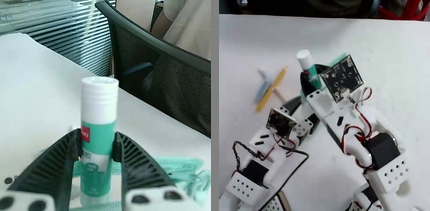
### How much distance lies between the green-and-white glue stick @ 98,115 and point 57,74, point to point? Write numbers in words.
Seventeen inches

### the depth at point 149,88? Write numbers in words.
Twenty-one inches

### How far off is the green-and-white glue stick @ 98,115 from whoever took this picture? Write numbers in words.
Five inches

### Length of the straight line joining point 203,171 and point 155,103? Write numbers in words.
Eight inches

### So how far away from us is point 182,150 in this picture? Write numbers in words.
Sixteen inches

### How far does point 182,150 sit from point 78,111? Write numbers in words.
Nine inches

